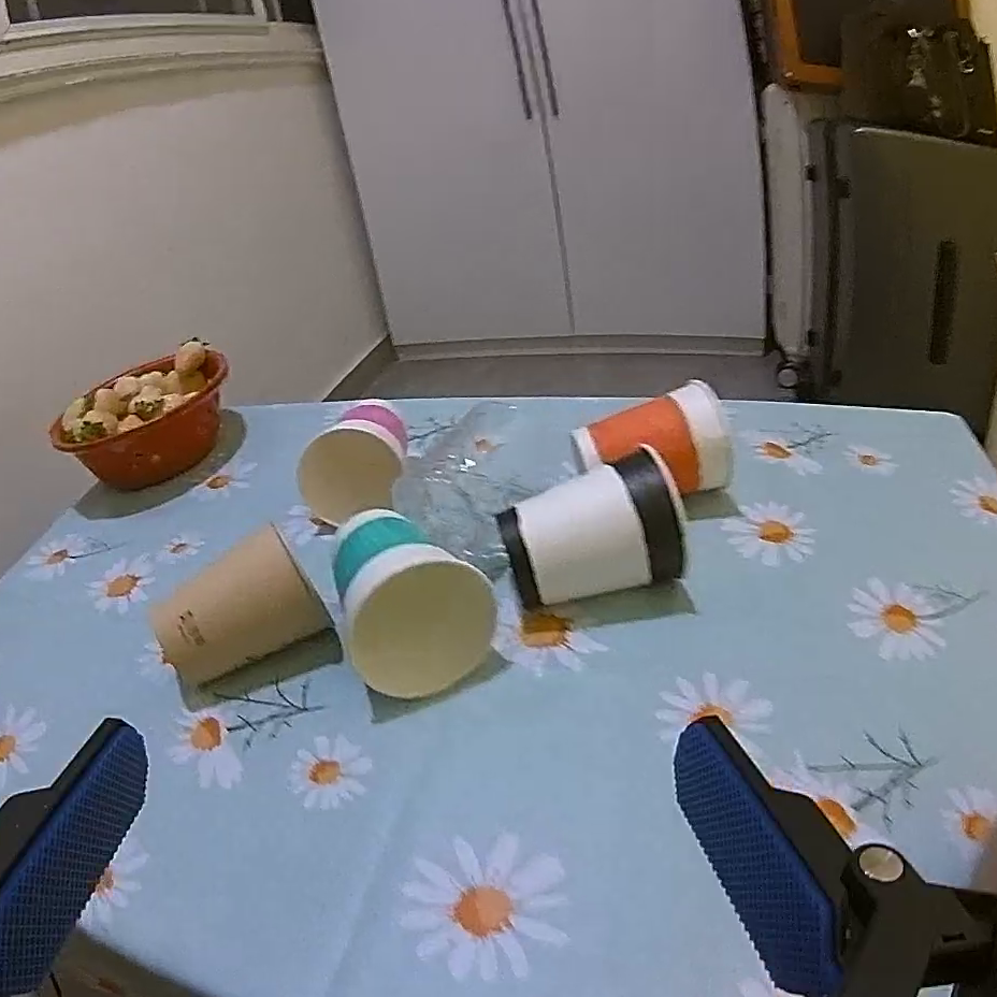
Which side of the black-banded cup near 593,531 needs a block so the teal-banded cup near 410,603 can't slide sideways into it, right or left, from the camera's view?
left
If the brown cup near 242,619 is dragged toward the black-banded cup near 593,531, which side of the brown cup near 242,619 leads, left or right?
right
Starting above the brown cup near 242,619, does the gripper need to move left in the image to reach the teal-banded cup near 410,603?
no
